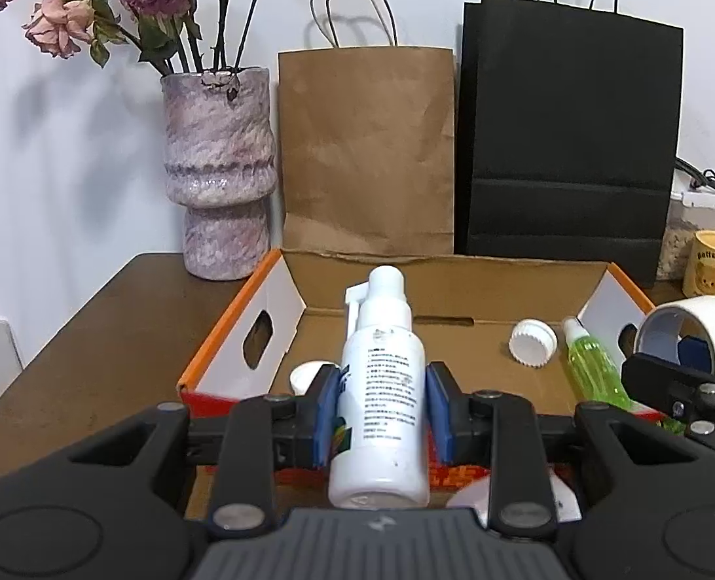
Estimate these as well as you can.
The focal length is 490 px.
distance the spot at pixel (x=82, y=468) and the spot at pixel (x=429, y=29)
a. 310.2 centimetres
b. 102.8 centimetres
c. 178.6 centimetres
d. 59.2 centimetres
d
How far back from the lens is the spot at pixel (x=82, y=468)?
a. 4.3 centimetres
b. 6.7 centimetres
b
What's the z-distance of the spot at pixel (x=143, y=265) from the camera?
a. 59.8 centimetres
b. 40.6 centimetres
a
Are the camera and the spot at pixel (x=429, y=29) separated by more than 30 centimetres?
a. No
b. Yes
b
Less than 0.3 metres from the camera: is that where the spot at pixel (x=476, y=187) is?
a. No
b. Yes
a
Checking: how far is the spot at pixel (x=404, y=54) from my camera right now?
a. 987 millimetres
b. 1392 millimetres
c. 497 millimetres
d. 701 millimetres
c
